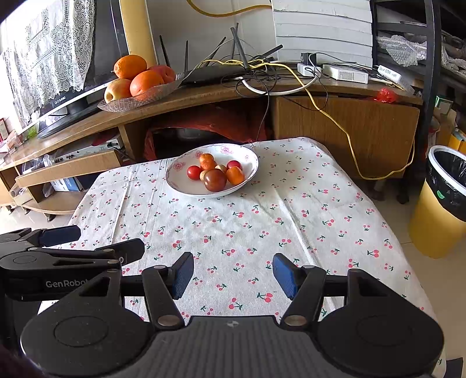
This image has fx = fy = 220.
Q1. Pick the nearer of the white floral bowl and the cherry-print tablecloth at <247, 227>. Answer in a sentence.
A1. Pretty sure it's the cherry-print tablecloth.

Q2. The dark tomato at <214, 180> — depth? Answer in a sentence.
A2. It's 0.363 m away.

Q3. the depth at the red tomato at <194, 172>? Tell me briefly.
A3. Close to 0.408 m.

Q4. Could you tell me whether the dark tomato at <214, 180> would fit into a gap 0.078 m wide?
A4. yes

